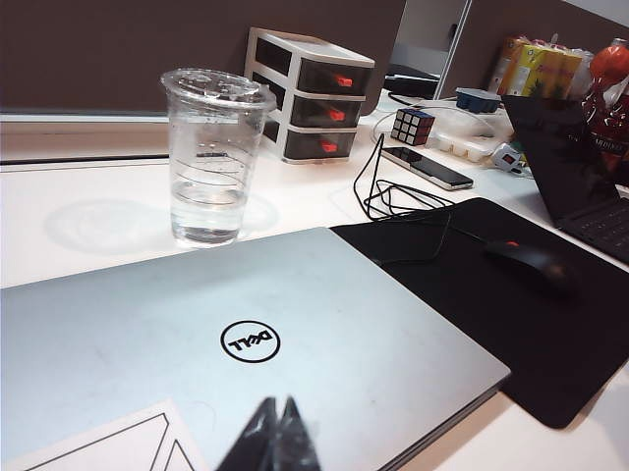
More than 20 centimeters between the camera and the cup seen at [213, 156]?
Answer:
yes
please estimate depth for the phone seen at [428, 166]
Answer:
roughly 77.2 centimeters
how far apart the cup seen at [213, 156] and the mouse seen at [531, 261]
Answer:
roughly 35.0 centimeters
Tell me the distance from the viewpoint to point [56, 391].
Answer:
roughly 23.5 centimeters
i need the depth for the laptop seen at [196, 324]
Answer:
roughly 30.1 centimeters
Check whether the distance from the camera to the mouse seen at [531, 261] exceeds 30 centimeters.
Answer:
yes
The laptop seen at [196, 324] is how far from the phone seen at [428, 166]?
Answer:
roughly 57.2 centimeters
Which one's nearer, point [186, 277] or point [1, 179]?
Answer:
point [186, 277]
